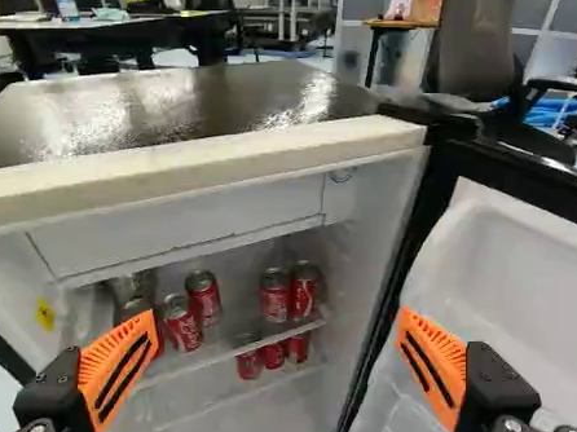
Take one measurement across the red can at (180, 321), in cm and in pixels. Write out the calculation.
Actual span ≈ 10.6 cm
Endpoints: (169, 295), (193, 349)
Apparent span = sqrt((193 - 169)^2 + (349 - 295)^2) = 59 px
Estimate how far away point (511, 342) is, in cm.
30.5
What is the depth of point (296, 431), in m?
0.80
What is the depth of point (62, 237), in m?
0.31
